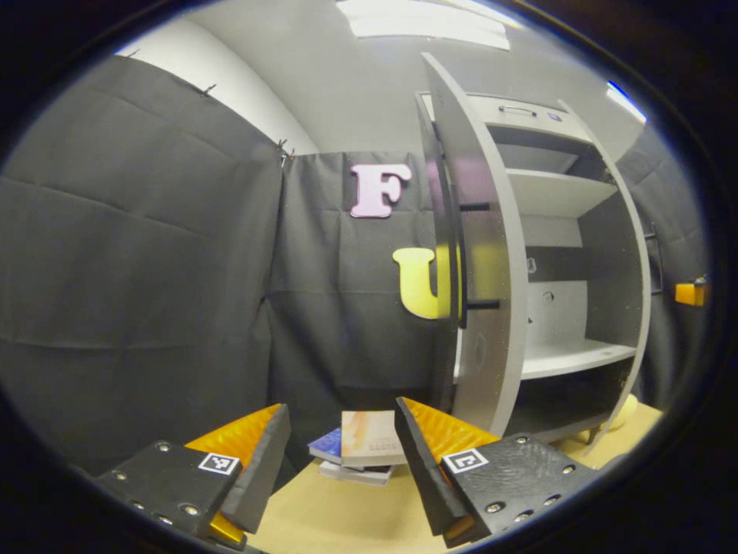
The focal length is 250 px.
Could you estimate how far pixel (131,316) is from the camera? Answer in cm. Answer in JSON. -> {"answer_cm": 39.9}
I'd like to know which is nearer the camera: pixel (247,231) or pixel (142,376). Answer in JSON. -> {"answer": "pixel (142,376)"}
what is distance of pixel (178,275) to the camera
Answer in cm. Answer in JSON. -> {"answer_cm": 57.3}
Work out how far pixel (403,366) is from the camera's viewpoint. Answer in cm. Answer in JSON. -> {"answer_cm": 89.7}
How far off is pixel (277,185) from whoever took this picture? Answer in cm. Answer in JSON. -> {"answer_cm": 109.4}
